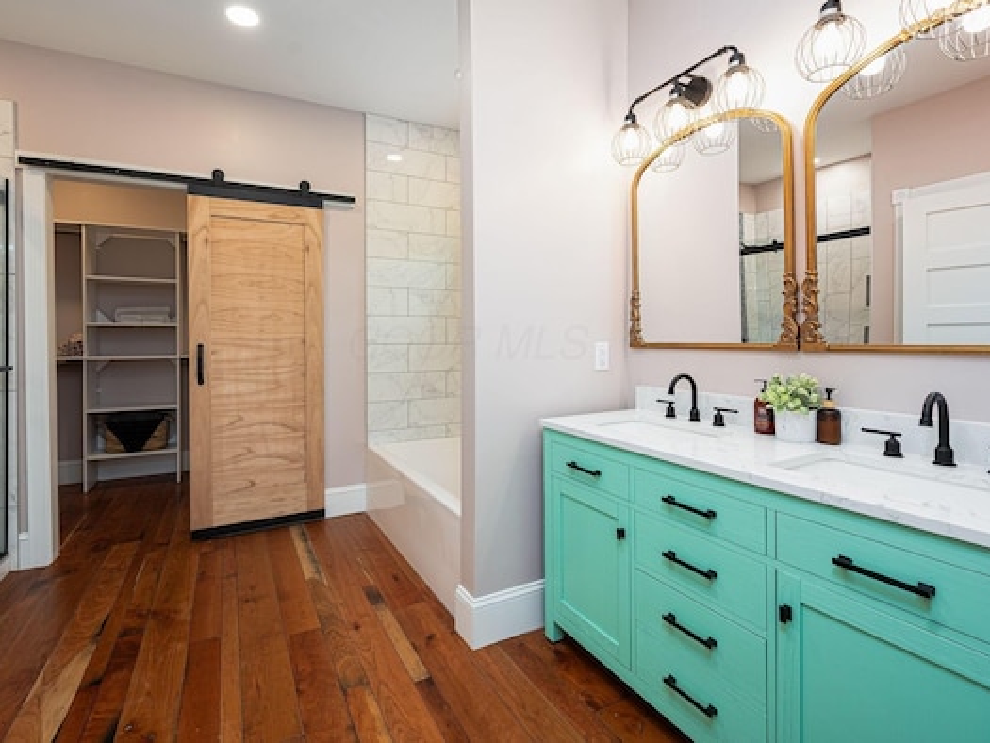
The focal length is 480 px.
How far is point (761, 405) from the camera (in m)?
1.612
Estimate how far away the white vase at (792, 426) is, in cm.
147.4
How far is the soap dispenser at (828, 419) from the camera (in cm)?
143.8
